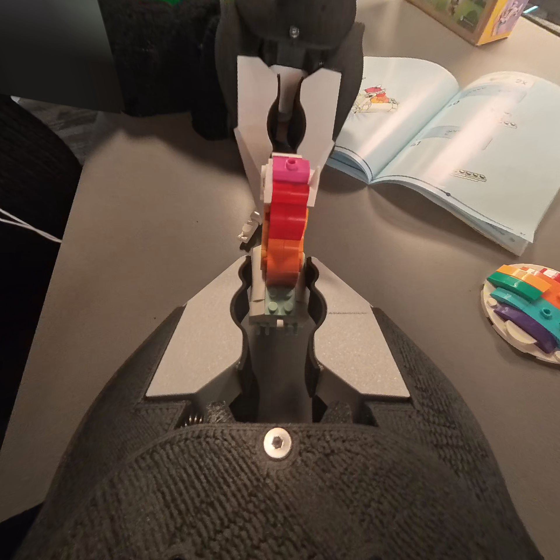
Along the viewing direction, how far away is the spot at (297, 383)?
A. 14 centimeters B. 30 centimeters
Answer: A. 14 centimeters
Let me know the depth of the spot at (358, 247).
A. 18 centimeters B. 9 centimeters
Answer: A. 18 centimeters
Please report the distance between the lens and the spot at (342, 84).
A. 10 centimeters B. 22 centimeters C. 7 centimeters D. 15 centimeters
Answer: D. 15 centimeters
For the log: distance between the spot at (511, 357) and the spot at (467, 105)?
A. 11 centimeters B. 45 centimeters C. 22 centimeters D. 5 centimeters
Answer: C. 22 centimeters
